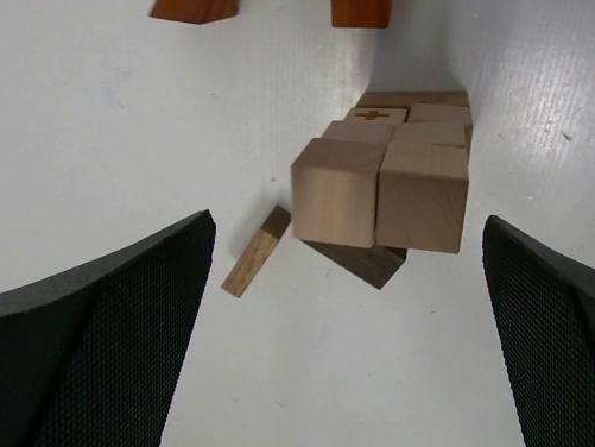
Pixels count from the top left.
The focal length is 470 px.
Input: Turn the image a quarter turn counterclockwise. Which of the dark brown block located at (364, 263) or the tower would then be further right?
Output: the dark brown block
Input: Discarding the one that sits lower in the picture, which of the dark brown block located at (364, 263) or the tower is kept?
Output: the tower
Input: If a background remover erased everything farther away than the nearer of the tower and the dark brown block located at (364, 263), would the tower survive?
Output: yes
